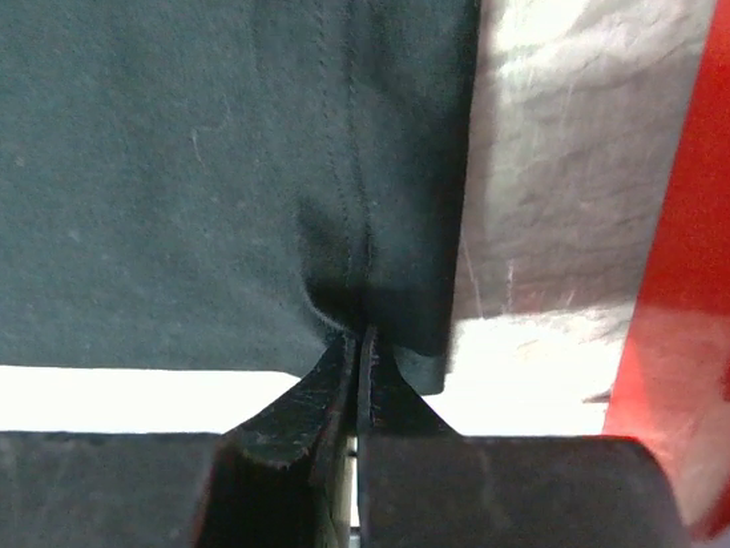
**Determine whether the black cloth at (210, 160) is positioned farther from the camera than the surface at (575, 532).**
yes

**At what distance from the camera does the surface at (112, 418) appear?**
198 mm

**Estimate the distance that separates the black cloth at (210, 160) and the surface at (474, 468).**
115 mm

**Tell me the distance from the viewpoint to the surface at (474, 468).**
32 mm

